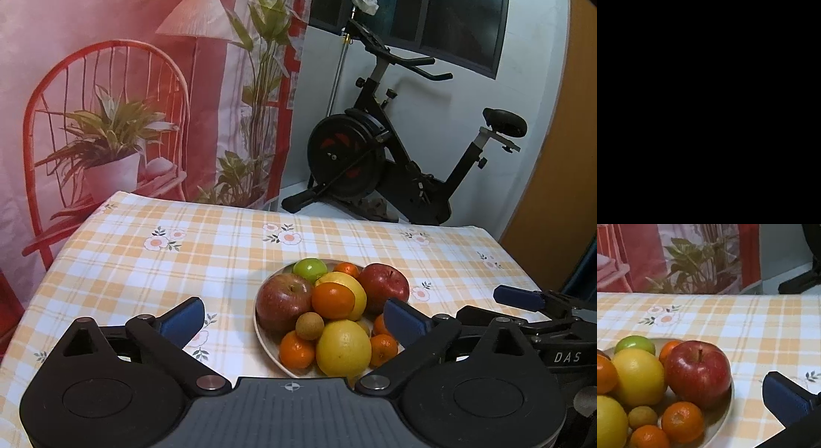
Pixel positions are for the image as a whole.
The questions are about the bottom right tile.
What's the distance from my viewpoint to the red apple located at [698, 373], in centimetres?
approx. 26.1 centimetres

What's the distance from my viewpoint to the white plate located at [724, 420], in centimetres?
approx. 24.1 centimetres

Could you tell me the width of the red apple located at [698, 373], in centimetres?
approx. 6.6 centimetres

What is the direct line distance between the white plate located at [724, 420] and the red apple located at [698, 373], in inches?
approx. 1.9 inches

